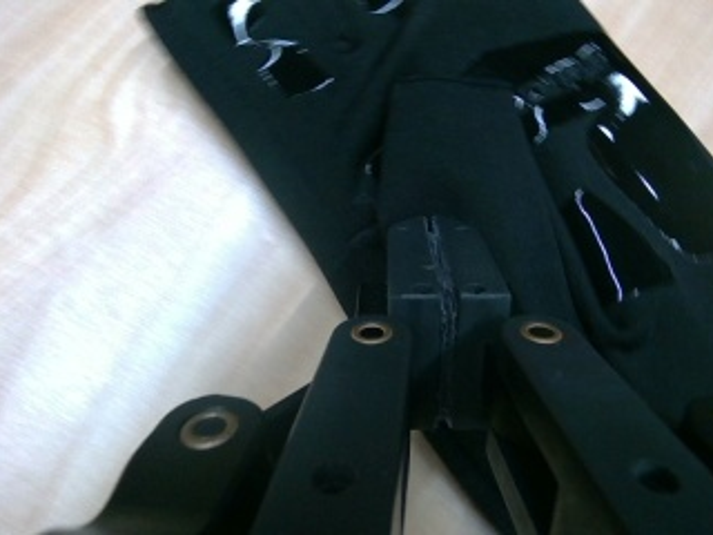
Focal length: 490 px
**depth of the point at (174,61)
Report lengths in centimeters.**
12.8 cm

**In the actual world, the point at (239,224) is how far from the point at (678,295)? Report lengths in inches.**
4.0 in

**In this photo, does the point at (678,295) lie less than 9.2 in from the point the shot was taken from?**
yes

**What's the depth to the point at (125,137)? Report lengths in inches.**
4.8 in

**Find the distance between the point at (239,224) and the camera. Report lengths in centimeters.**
11.7 cm

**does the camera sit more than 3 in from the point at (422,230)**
yes

